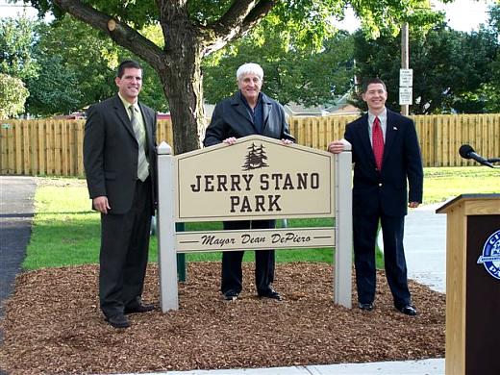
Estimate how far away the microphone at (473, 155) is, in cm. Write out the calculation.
Edges: (458, 149), (497, 167)
Actual size across the view: about 26.0 cm
Apparent size = sqrt((497 - 458)^2 + (167 - 149)^2) = 43 px
Focal length: about 760 px
Depth = focal length * actual size / apparent size = 760 * 26.0 / 43 = 459.5 cm
